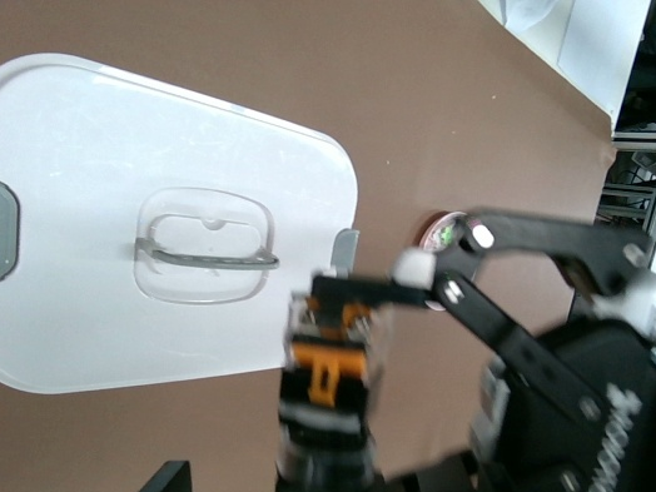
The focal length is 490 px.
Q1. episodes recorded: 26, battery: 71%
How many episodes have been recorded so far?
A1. 26 episodes have been recorded.

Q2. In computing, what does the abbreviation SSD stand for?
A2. Solid-state drive

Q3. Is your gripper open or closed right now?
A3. It's hard to tell from this view, as the gripper parts are blurred and only partly shown.

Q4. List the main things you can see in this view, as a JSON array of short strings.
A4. ["white board or lid with rounded corners", "clear container with a grey handle", "brown surface", "black and orange gripper parts", "small round object with a shiny rim", "white object at the top right"]

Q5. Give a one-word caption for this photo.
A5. Robotics

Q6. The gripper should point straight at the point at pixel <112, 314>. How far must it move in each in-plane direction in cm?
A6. For the TCP to aim directly at the point at pixel <112, 314>, the required in-plane correction is 18.4 cm to the left and 3.7 cm up.

